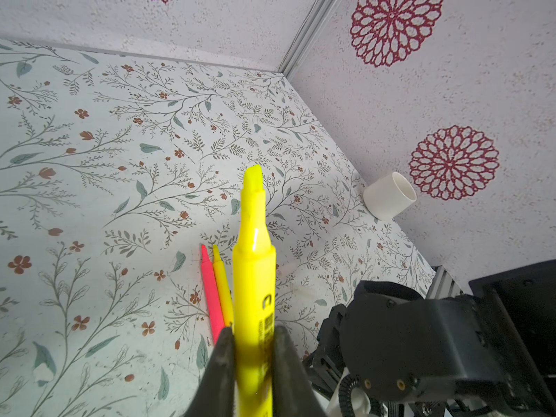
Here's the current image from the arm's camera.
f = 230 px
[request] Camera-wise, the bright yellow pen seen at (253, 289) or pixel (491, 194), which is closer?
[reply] the bright yellow pen seen at (253, 289)
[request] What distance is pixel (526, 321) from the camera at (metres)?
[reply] 0.158 m
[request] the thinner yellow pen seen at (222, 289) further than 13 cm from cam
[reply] yes
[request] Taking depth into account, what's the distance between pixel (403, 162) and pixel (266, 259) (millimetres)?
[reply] 714 mm
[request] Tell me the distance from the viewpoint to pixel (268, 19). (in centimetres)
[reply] 62.4 cm
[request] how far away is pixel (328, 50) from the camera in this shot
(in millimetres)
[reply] 723 mm
